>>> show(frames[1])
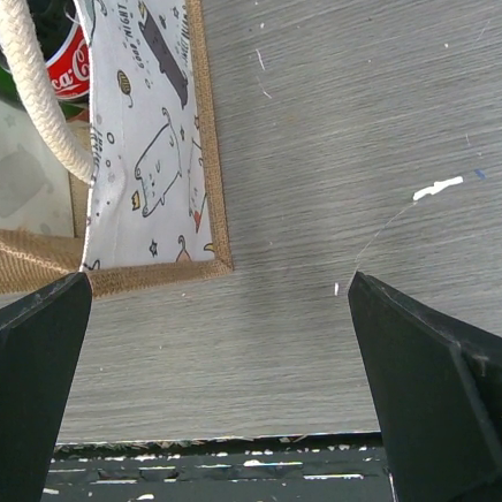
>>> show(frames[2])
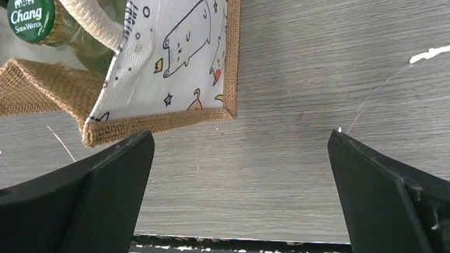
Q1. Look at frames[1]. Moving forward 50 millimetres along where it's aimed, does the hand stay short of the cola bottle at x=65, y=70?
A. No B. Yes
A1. B

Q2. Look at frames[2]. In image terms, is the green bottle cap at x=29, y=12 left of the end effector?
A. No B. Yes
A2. B

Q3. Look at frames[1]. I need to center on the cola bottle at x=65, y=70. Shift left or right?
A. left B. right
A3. A

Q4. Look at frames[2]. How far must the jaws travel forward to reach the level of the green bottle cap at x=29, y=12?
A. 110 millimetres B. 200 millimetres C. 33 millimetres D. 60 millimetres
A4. C

